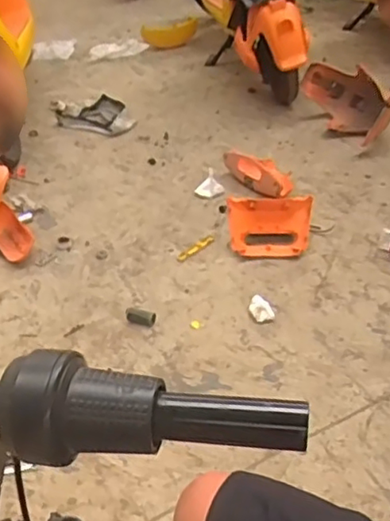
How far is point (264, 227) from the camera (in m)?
1.72
